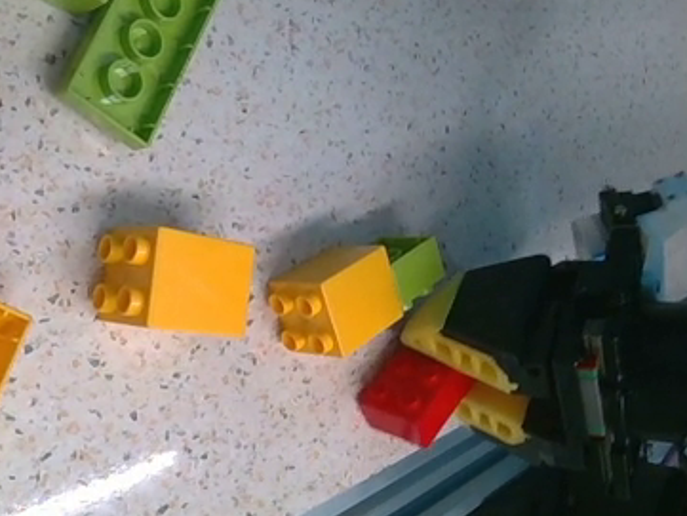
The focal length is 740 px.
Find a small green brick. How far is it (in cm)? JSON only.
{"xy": [130, 61], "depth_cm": 23.5}
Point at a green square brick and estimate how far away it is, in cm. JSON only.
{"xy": [417, 267], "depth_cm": 31.2}
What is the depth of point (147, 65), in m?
0.24
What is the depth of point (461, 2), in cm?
37.0
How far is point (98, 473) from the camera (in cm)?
25.1
